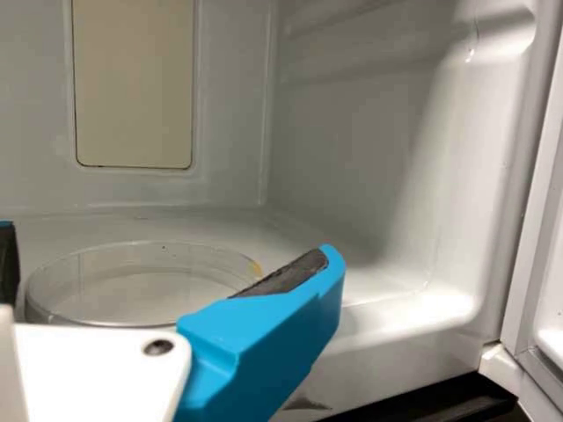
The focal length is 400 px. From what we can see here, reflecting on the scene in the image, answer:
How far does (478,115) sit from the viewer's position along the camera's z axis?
183 millimetres

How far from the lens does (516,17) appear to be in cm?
16.9

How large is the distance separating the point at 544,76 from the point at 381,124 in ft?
0.301

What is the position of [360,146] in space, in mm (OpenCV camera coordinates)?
(53, -43, 264)

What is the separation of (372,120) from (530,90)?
0.317ft

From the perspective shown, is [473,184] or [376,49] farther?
[376,49]

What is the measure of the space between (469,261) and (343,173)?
0.115 m

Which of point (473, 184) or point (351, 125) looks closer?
point (473, 184)

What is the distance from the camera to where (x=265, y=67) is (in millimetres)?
359

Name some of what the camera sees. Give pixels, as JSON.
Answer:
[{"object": "clear petri dish", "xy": [140, 290]}]

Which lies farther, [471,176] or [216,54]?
[216,54]

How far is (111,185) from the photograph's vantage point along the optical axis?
33.4cm

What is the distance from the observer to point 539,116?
0.170 meters

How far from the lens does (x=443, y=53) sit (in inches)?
7.87

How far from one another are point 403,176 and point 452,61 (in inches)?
2.51

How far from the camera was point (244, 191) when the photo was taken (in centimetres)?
37.9

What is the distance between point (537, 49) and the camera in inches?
6.49

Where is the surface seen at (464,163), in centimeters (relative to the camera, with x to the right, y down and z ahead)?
(8.7, -2.3, 19.0)
